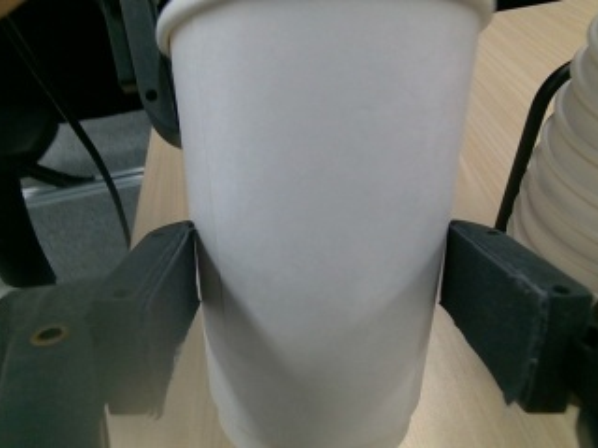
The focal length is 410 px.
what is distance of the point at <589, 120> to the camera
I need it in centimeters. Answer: Seen from the camera, the point at <589, 120> lies at a depth of 14.2 centimeters.
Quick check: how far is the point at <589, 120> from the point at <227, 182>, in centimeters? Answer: From the point at <589, 120> to the point at <227, 182> it is 13.5 centimeters.
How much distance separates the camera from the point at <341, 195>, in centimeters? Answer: The range from the camera to the point at <341, 195> is 6.9 centimeters.
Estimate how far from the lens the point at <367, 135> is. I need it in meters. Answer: The estimated depth of the point at <367, 135> from the camera is 0.067 meters.
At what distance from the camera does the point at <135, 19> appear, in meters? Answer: The point at <135, 19> appears at a camera distance of 0.103 meters.
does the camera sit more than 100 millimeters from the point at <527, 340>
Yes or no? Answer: no
